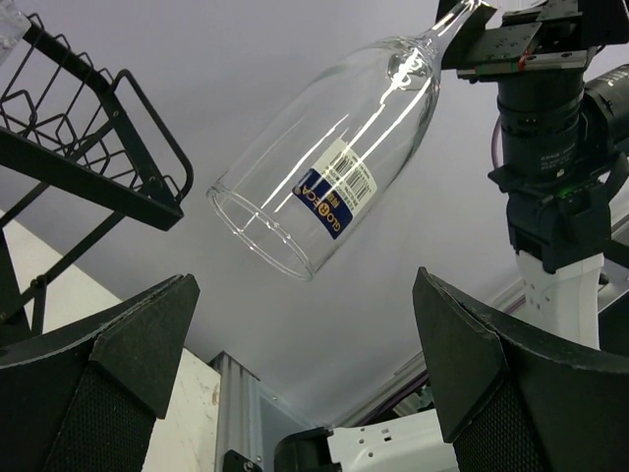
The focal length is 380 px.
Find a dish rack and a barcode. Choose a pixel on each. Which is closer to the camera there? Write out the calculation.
Dish rack: pixel (71, 166), depth ≈ 20.4 cm
Barcode: pixel (357, 181), depth ≈ 13.2 cm
Compare the depths: 13.2 < 20.4
Closer: barcode
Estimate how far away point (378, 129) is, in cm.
13.8
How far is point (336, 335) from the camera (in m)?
0.735
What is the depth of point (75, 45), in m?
0.490
